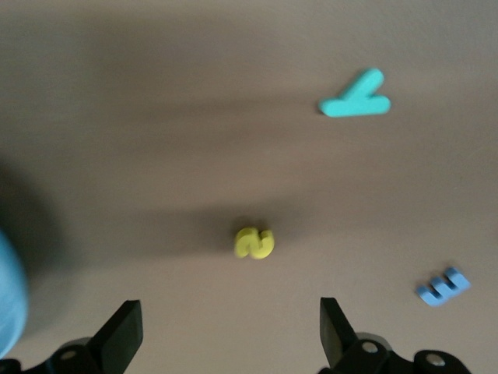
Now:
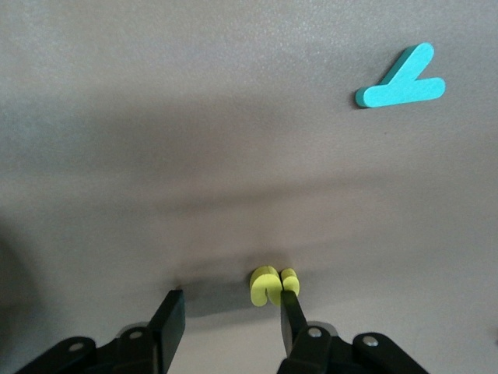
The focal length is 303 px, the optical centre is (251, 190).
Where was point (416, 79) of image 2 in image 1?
[367, 96]
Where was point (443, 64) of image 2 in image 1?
[389, 86]
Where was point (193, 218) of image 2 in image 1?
[183, 186]
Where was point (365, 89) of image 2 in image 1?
[325, 100]
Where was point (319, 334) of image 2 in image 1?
on the gripper
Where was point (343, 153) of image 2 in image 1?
[305, 147]
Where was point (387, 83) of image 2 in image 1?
[344, 98]
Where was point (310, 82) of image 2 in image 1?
[284, 90]
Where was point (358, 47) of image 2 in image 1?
[324, 66]
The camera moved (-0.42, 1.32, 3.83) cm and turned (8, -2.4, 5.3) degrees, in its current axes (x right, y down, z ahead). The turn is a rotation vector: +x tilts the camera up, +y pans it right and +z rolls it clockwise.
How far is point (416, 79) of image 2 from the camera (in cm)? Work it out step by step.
Match in image 1: (367, 96)
Lens distortion: small
With the camera's turn undone = (367, 96) rotated by (-8, 2.4, -5.3) degrees = (370, 129)
Disparity in y = 129 - 79 = 50 px
Pixels from centre = 129 - 190 = -61 px
Depth = (focal length · move down - pixels from centre · move ahead) / disparity = (303 · 1.32 - (-61) · 3.83) / 50 = (399.96 - (-233.63)) / 50 = 633.59 / 50 = 12.7 cm
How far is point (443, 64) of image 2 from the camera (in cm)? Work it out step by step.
Match in image 1: (389, 86)
Lens distortion: small
With the camera's turn undone = (389, 86) rotated by (-8, 2.4, -5.3) degrees = (391, 117)
Disparity in y = 117 - 64 = 53 px
Pixels from centre = 117 - 190 = -73 px
Depth = (focal length · move down - pixels from centre · move ahead) / disparity = (303 · 1.32 - (-73) · 3.83) / 53 = (399.96 - (-279.59)) / 53 = 679.55 / 53 = 12.8 cm
